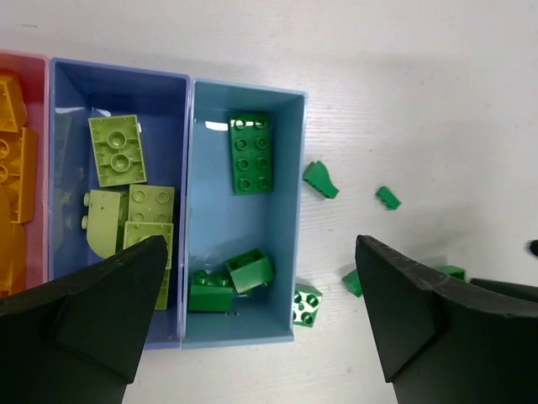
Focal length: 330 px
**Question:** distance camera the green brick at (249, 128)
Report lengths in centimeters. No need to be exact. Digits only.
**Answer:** 26

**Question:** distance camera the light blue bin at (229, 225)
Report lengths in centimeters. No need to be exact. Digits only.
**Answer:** 28

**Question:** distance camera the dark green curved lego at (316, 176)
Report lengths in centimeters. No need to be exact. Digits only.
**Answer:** 28

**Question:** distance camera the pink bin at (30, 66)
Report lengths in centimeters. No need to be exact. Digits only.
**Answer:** 19

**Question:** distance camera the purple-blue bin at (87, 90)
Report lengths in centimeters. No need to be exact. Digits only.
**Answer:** 23

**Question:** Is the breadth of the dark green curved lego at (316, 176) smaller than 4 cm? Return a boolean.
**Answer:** true

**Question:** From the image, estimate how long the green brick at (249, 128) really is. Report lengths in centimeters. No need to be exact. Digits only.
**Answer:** 6

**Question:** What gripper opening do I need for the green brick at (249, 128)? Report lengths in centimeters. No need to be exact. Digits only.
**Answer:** 3

